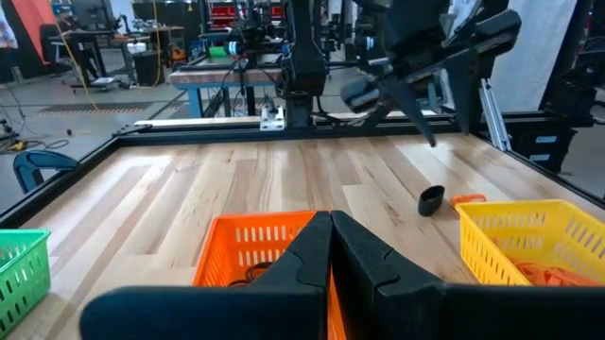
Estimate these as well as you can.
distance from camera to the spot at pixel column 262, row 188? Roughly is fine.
18 in.
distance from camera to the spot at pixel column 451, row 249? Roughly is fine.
13 in.
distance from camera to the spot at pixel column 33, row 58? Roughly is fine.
180 in.
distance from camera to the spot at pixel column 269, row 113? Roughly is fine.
28 in.
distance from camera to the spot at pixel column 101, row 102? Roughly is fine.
176 in.
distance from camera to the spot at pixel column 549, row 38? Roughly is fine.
83 in.
